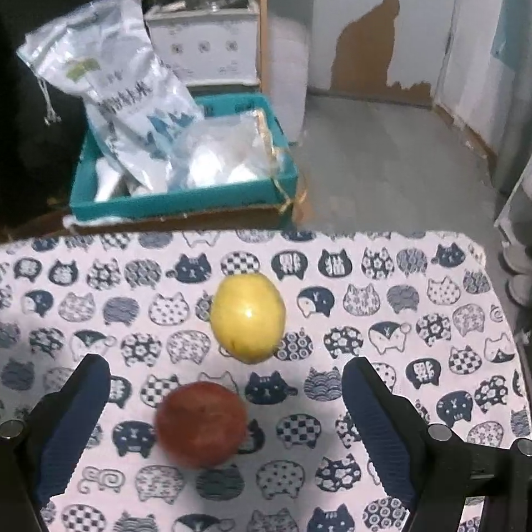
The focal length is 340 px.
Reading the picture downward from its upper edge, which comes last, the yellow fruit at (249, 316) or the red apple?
The red apple.
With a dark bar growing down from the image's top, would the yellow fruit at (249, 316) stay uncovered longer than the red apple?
No.
